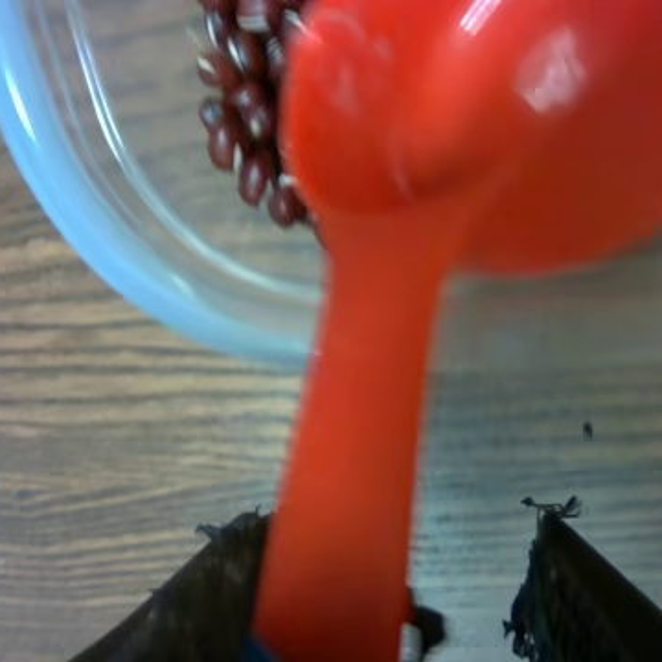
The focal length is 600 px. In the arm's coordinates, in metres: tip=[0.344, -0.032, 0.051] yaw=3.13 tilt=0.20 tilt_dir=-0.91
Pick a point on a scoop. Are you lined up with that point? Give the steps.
Scoop: at (510, 127)
Spot straight below the gripper: (442, 403)
Gap right in the image ≈ 0.012 m
Gap up in the image ≈ 0.064 m
Image right, in the arm's axes = (cos(yaw), sin(yaw)) = (cos(3.13), sin(3.13)) = (-1.000, 0.012)
Image up, in the arm's axes = (-sin(yaw), cos(yaw)) = (-0.012, -1.000)
Move = gap right * image right + gap up * image up = 0.012 * (-1.000, 0.012) + 0.064 * (-0.012, -1.000) = (-0.013, -0.064) m
Goal = tip + move = (0.344, -0.032) + (-0.013, -0.064) = (0.331, -0.096) m
Length of the move = sqrt((-0.013)^2 + (-0.064)^2) = 0.065 m
Lined up (within 0.02 m)? 0.065 >= 0.02, so no
